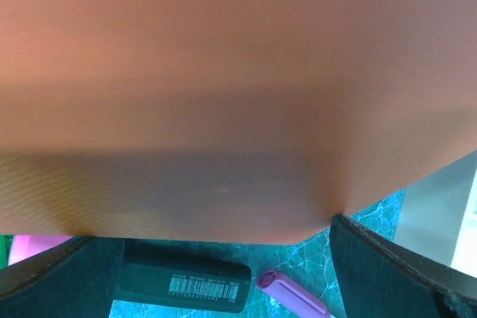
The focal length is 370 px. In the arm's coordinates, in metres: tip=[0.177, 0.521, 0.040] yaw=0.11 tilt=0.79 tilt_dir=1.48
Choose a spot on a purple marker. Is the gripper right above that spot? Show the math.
Purple marker: at (275, 282)
Going straight down, the gripper lands at: (225, 222)
Gap right in the picture ≈ 0.028 m
Gap up in the picture ≈ -0.035 m
Picture right, in the arm's axes = (cos(yaw), sin(yaw)) = (cos(0.11), sin(0.11)) = (0.994, 0.110)
Picture up, in the arm's axes = (-sin(yaw), cos(yaw)) = (-0.110, 0.994)
Move = gap right × picture right + gap up × picture up = 0.028 × (0.994, 0.110) + (-0.035) × (-0.110, 0.994) = (0.032, -0.032) m
Target = tip + move = (0.177, 0.521) + (0.032, -0.032) = (0.209, 0.489) m
Distance to move = √(0.032² + (-0.032)²) = 0.045 m
Lined up (within 0.02 m)? 0.045 ≥ 0.02, so no
